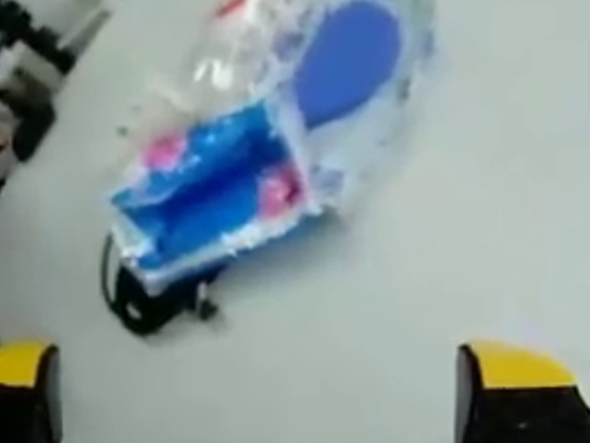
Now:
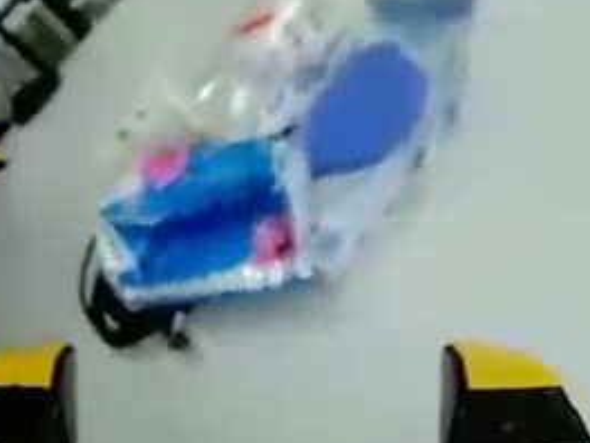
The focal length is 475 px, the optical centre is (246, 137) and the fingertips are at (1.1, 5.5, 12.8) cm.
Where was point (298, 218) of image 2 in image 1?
[300, 162]
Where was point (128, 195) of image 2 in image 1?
[135, 181]
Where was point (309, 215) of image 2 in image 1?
[310, 159]
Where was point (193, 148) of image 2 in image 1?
[190, 130]
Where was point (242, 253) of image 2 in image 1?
[252, 209]
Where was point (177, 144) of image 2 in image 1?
[175, 131]
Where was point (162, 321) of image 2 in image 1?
[186, 297]
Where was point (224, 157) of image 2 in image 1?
[221, 124]
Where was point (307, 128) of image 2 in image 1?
[295, 86]
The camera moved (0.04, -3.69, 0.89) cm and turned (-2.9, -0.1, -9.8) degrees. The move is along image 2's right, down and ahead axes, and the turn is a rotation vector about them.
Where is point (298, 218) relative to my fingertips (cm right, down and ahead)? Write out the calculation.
In image 1: (300, 162)
Lens distortion: small
With the camera's turn undone = (300, 162) rotated by (2.9, 0.1, 9.8) degrees = (298, 147)
Parallax in y = 147 − 218 = -71 px
Pixels from centre = 147 − 137 = 10 px
Depth = (focal length × move down − pixels from centre × move ahead) ÷ parallax = (475 × (-3.69) − 10 × 0.89) ÷ (-71) = (-1752.75 − 8.9) ÷ (-71) = -1761.65 ÷ (-71) = 24.8 cm
Right of the camera = (x − centre x) × depth ÷ focal length = (298 − 246) × 24.8 ÷ 475 = 2.7 cm
Down from the camera = (y − centre y) × depth ÷ focal length = (218 − 137) × 24.8 ÷ 475 = 4.2 cm
Offset = (right, down, depth) − fingertips = (2.7, 4.2, 24.8) − (1.1, 5.5, 12.8) = (1.6, -1.3, 12.0) cm
Between the fingers? no
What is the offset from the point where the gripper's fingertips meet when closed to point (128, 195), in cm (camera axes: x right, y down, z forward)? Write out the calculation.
In image 1: (135, 181)
Lens distortion: small
With the camera's turn undone = (135, 181) rotated by (2.9, 0.1, 9.8) degrees = (132, 138)
Parallax in y = 138 − 195 = -57 px
Pixels from centre = 138 − 137 = 1 px
Depth = (focal length × move down − pixels from centre × move ahead) ÷ parallax = (475 × (-3.69) − 1 × 0.89) ÷ (-57) = (-1752.75 − 0.89) ÷ (-57) = -1753.64 ÷ (-57) = 30.8 cm
Right of the camera ≈ -7.9 cm
Down from the camera ≈ 3.9 cm
Offset = (right, down, depth) − fingertips = (-7.9, 3.9, 30.8) − (1.1, 5.5, 12.8) = (-9.0, -1.6, 18.0) cm
Between the fingers? no
